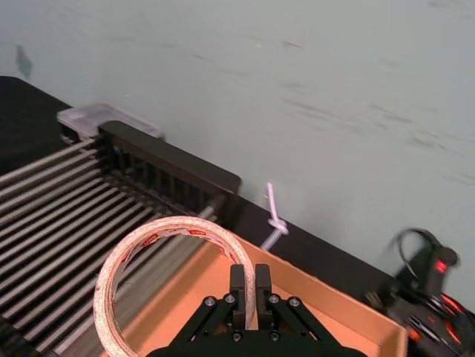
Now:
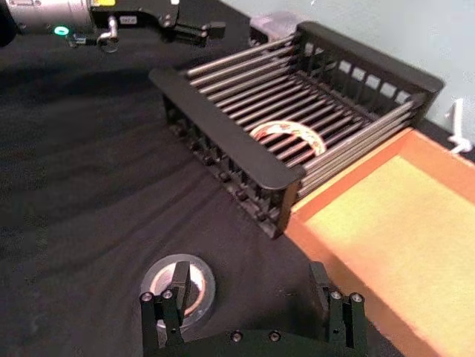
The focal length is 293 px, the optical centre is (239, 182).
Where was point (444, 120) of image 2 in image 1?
[263, 201]
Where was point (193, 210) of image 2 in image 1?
out of view
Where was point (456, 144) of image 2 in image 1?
[275, 228]
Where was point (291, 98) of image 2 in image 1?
[103, 206]
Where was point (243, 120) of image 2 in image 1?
[34, 249]
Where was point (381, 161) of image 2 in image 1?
[200, 270]
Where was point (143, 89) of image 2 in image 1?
out of view
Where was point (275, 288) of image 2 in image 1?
out of view
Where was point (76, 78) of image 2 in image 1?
out of view
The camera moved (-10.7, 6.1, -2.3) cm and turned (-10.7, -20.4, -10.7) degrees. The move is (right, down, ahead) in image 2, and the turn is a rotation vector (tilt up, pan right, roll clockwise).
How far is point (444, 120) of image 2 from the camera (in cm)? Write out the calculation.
Same point in image 1: (263, 201)
Lens distortion: small
Without the rotation = (263, 201) rotated by (10.7, 20.4, 10.7) degrees = (377, 160)
Shift in x = 377 - 444 = -67 px
Pixels from centre = 377 - 239 = 138 px
Depth = (focal length × move right - pixels from centre × move ahead) / shift = (293 × (-10.7) - 138 × (-2.3)) / (-67) = (-3135.1 - (-317.4)) / (-67) = -2817.7 / (-67) = 42.1 cm
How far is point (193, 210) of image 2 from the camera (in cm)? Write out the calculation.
Same point in image 1: out of view, so can't triangulate
Depth ≈ 31.1 cm
